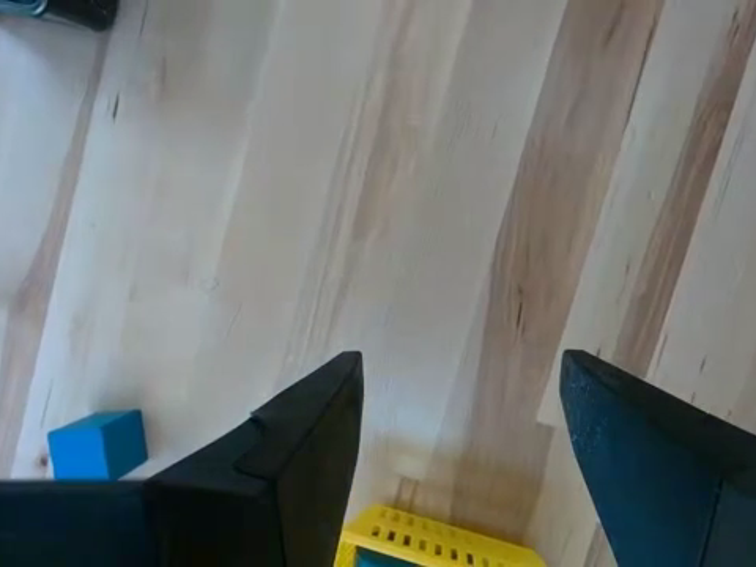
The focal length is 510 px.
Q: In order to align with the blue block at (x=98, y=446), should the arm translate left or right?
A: left
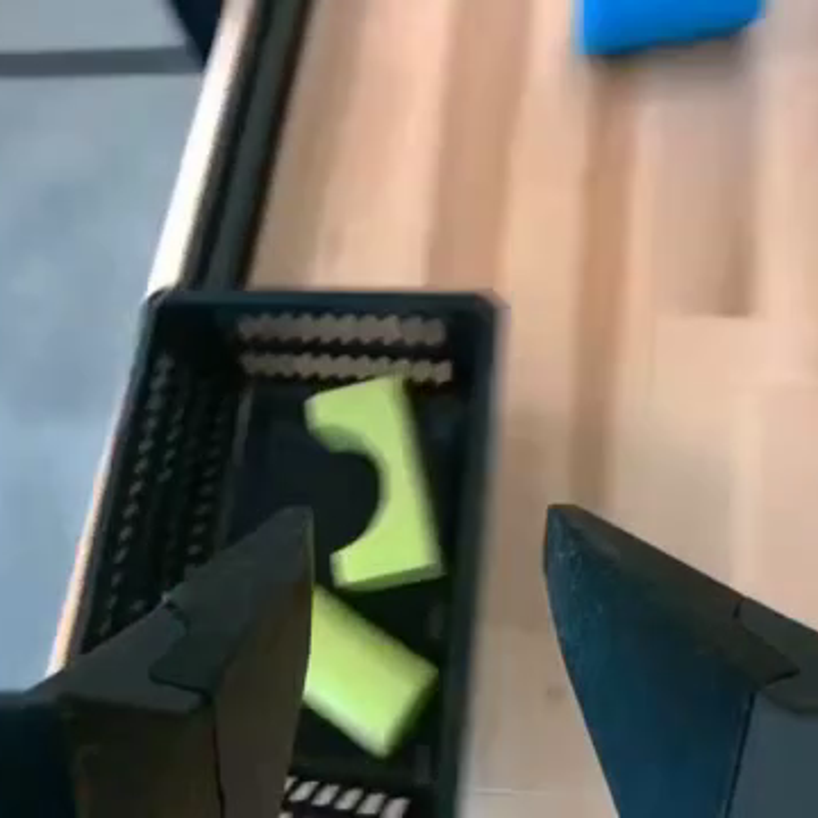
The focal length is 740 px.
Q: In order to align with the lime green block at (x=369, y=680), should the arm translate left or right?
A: left
